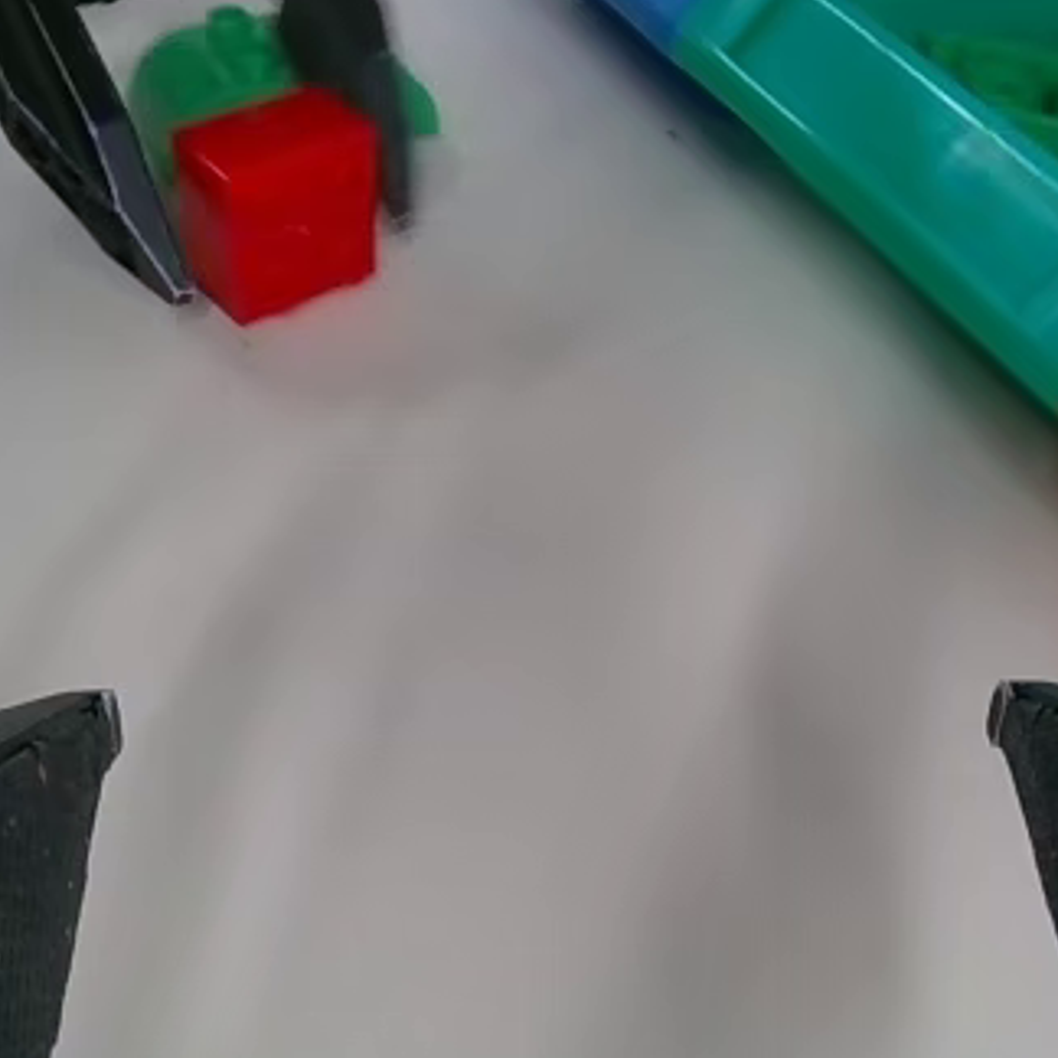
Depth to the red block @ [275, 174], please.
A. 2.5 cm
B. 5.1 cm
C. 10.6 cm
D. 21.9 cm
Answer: D
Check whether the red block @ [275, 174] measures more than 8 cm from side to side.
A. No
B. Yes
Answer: A
